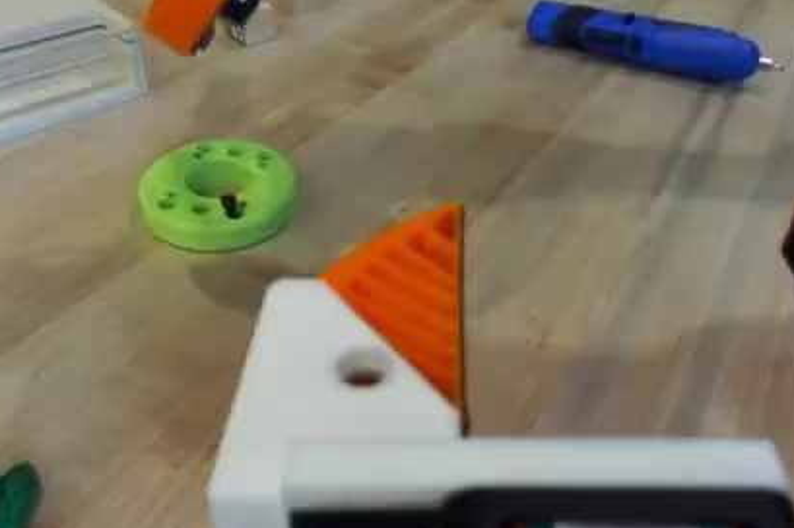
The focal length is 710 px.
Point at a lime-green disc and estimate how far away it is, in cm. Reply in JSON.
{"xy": [212, 177], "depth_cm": 43.1}
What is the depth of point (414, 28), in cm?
65.3
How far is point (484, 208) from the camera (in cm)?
45.2
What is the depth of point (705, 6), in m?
0.779
